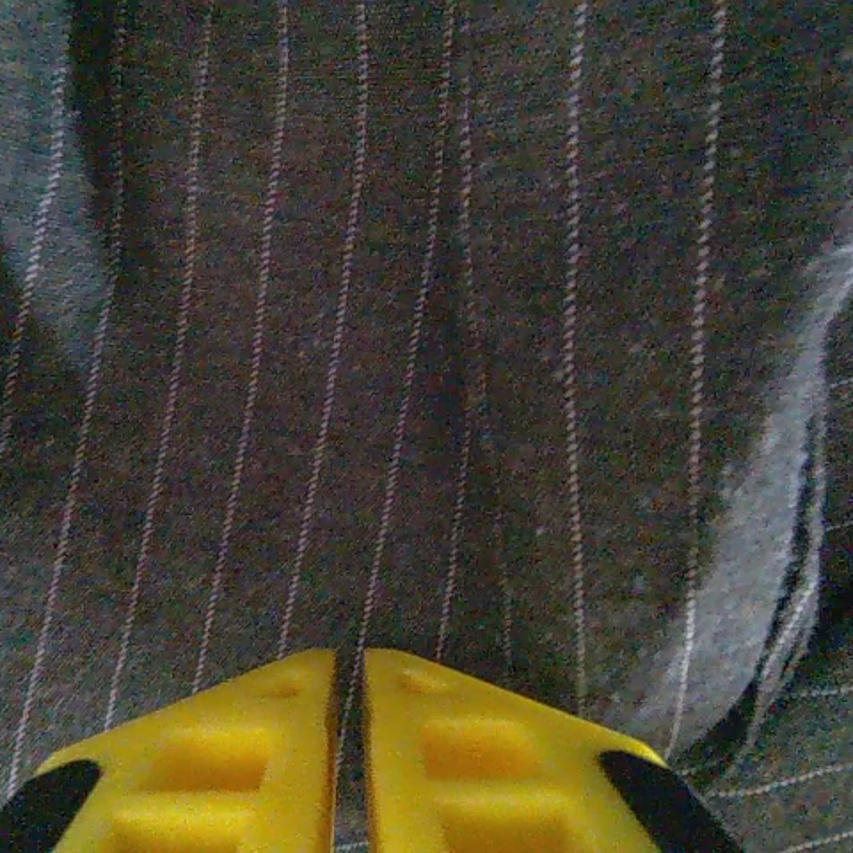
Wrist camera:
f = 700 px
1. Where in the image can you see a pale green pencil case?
I'd need a view that shows the pale green pencil case, and this one doesn't.
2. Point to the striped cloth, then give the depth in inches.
[354, 320], 4 in
